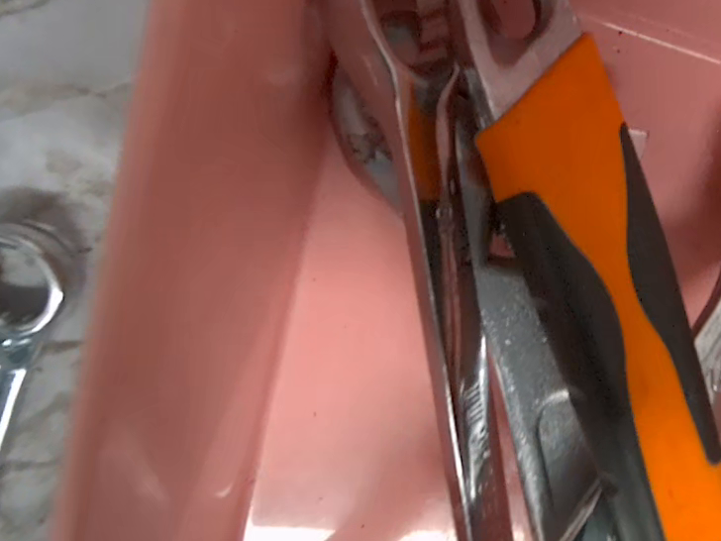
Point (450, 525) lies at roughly 170 mm from the camera.
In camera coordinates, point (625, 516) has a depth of 113 mm.
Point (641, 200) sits 110 mm from the camera.
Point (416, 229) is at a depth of 119 mm.
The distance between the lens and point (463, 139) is 113 mm.
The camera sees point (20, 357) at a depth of 170 mm.
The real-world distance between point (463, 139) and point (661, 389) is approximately 53 mm.
